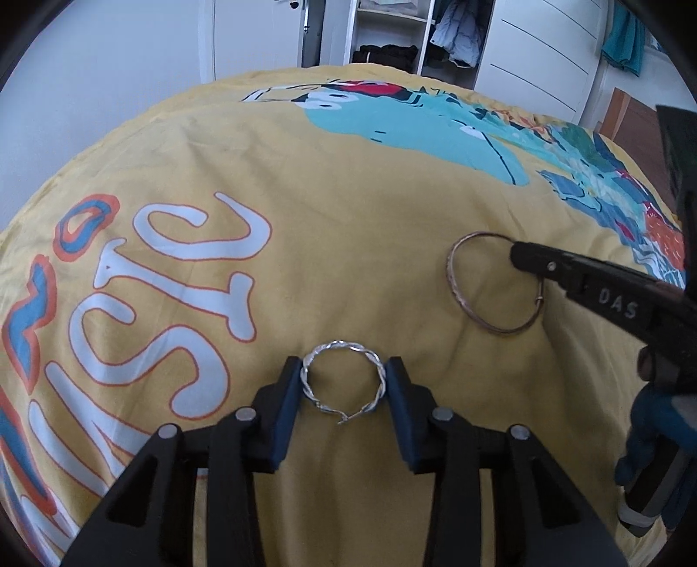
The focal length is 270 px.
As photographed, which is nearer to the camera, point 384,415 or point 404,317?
point 384,415

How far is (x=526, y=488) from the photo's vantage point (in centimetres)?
4.2

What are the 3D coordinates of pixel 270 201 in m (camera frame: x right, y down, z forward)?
(-0.052, -0.064, 0.172)

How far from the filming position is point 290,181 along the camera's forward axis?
7.44 inches

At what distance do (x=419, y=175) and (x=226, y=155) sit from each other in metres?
0.18

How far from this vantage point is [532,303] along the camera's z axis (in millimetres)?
146

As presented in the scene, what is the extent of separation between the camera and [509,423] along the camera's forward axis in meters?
0.10

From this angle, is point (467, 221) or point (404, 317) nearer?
point (404, 317)

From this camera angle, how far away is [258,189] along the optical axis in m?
0.18

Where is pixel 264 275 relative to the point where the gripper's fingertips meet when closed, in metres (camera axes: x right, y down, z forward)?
(-0.042, -0.045, 0.005)

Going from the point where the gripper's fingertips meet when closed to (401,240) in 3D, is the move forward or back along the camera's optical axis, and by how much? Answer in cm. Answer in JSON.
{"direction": "forward", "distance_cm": 3.7}

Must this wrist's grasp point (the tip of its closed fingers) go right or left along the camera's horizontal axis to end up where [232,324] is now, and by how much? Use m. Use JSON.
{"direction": "left", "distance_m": 0.052}

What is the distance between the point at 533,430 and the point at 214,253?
0.20 metres

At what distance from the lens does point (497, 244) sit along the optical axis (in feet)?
0.57

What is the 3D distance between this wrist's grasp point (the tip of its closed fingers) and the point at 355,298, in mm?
34

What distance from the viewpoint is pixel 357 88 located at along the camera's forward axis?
434 mm

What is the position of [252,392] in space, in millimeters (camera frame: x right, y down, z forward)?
(-38, 40, 100)

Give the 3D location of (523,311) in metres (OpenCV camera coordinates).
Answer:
(0.112, 0.010, 0.142)

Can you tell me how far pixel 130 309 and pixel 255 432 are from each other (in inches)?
3.90

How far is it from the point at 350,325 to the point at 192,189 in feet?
0.52

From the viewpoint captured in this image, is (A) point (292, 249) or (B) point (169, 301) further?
(A) point (292, 249)

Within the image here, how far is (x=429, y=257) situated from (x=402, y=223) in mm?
33

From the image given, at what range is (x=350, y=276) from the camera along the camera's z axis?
145 mm

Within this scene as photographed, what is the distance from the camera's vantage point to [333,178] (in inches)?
7.85

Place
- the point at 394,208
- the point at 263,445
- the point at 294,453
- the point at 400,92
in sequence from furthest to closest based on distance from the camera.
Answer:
the point at 400,92 > the point at 394,208 > the point at 294,453 > the point at 263,445

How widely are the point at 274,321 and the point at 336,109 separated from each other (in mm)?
341

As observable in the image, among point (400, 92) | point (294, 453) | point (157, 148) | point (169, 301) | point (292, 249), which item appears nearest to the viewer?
point (294, 453)
